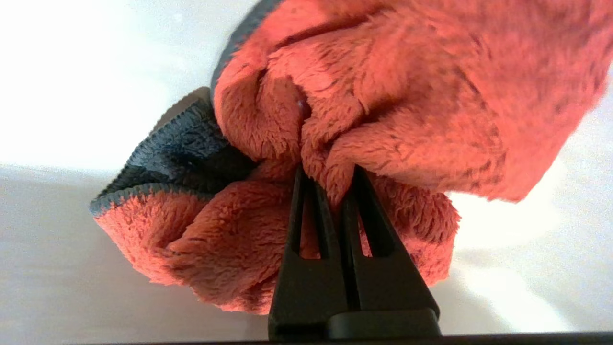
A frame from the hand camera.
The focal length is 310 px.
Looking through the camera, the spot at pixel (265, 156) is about 11.5 cm away.
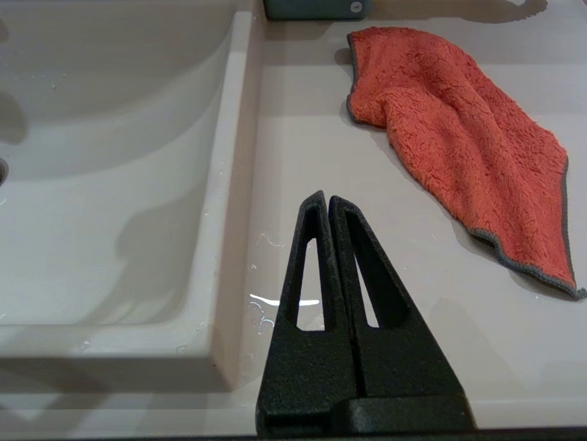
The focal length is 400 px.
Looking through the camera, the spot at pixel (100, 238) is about 33.1 cm away.
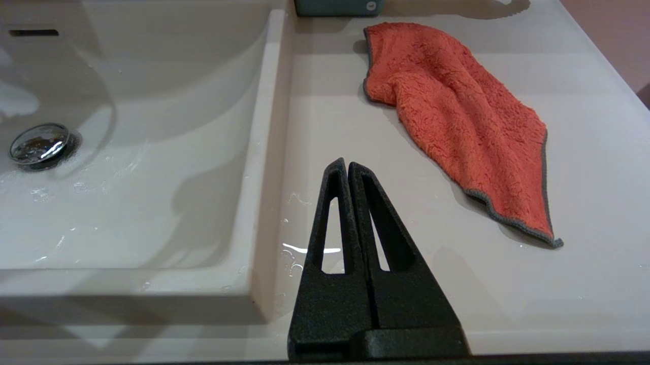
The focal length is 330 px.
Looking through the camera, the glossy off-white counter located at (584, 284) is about 22.6 cm away.
